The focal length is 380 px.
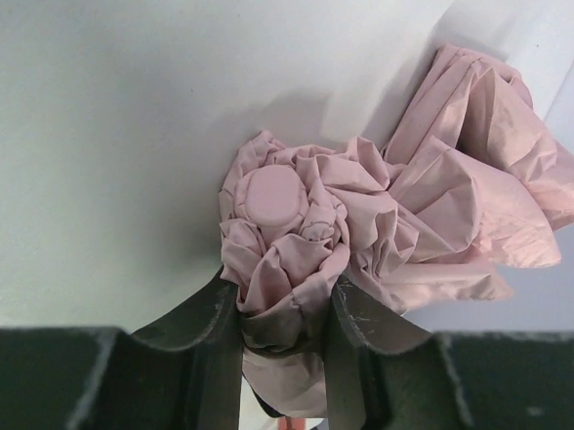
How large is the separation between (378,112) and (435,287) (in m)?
0.087

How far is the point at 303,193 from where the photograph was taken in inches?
4.82

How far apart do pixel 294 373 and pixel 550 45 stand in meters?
0.420

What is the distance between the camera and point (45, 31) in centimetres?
6.7

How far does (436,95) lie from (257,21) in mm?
125

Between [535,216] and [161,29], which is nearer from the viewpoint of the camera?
[161,29]

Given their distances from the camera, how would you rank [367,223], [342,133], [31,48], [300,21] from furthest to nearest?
[342,133] → [367,223] → [300,21] → [31,48]

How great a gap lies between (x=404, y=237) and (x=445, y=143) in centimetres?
6.6

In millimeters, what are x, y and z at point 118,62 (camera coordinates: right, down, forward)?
(-35, -32, 79)

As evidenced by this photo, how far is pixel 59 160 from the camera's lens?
0.265ft

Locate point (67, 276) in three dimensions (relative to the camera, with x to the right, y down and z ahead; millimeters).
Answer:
(-57, 16, 98)

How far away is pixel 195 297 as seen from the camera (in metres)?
0.100

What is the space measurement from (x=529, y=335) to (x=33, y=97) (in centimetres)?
8.5

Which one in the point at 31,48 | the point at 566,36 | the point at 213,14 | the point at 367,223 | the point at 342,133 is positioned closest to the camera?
the point at 31,48

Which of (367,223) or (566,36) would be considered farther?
(566,36)

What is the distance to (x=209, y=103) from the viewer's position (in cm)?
10.2

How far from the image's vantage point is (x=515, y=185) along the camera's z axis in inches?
7.26

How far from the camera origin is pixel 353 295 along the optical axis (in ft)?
0.325

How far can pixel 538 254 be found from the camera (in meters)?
0.197

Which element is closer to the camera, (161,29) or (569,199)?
(161,29)

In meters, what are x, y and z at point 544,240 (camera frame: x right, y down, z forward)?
(0.132, 0.013, 0.192)

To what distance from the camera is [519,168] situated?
7.57 inches
